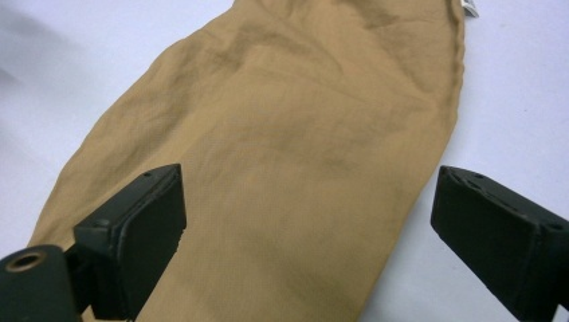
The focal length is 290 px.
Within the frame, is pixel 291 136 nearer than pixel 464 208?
No

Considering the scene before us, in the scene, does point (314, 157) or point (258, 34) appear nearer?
point (314, 157)

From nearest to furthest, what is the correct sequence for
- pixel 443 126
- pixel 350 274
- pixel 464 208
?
pixel 464 208 < pixel 350 274 < pixel 443 126

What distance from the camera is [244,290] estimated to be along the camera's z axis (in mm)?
133

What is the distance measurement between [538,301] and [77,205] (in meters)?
0.196

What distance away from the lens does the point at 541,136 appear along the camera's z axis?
0.166 m

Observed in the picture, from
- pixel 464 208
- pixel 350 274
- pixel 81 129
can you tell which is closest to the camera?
pixel 464 208

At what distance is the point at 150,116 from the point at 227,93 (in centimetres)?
4.9

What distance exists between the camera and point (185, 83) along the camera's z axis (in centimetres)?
18.3

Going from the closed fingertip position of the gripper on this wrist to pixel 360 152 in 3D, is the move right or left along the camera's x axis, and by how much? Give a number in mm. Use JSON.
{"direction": "right", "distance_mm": 34}

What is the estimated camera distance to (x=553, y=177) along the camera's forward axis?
15.4 cm

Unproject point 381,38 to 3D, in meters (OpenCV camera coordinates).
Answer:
(0.068, -0.085, 0.202)

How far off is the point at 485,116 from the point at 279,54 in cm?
13.3

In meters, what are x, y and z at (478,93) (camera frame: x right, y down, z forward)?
(0.123, -0.043, 0.183)

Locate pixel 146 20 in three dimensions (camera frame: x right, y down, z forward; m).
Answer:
(-0.112, -0.115, 0.237)

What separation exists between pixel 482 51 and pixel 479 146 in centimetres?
8.0

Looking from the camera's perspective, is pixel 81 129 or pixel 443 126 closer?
pixel 443 126

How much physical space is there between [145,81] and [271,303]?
0.148 metres

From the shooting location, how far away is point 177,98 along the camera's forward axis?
18.3 cm

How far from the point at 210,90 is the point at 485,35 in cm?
19.8

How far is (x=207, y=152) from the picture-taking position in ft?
0.565

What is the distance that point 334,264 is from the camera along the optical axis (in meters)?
0.134

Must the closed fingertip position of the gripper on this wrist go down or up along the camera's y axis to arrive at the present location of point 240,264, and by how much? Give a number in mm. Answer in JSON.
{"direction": "down", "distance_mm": 43}

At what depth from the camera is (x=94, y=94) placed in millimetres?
201

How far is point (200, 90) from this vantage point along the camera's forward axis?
186mm

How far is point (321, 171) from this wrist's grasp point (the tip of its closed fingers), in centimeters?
5.0

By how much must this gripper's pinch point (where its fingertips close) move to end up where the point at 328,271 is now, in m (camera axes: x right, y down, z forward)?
(0.011, 0.044, 0.020)
